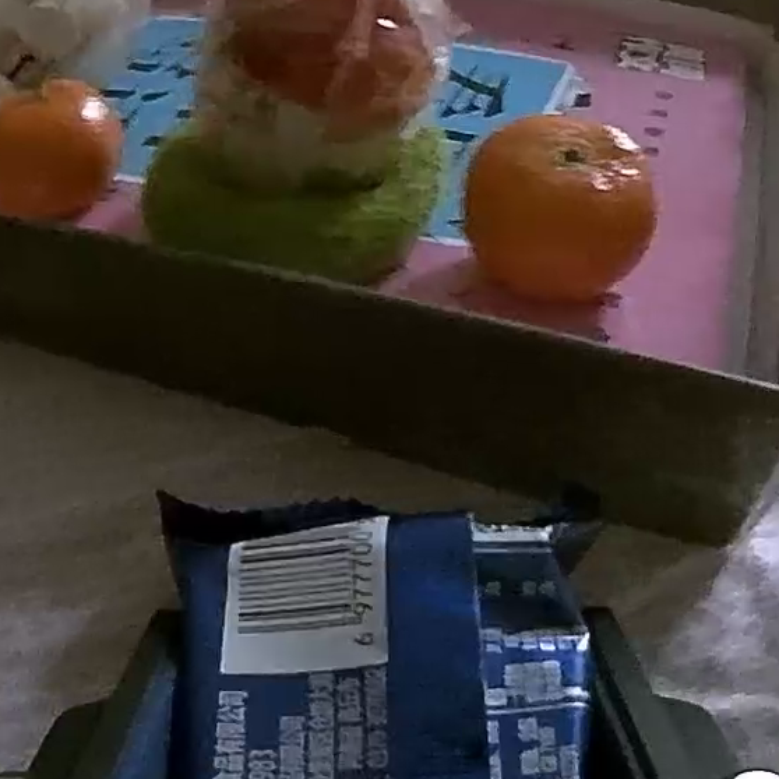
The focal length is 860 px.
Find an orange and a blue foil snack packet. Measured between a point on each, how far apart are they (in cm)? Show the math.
Orange: at (561, 210), depth ≈ 15.6 cm
Blue foil snack packet: at (383, 683), depth ≈ 9.8 cm
Difference across the image ≈ 7.7 cm
Depth difference = 15.6 - 9.8 = 5.8 cm
Total distance = sqrt(difference across the image^2 + depth difference^2) = sqrt(7.7^2 + 5.8^2) = 9.6 cm
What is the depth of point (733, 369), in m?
0.159
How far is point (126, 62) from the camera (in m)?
0.252
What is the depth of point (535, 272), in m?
0.164
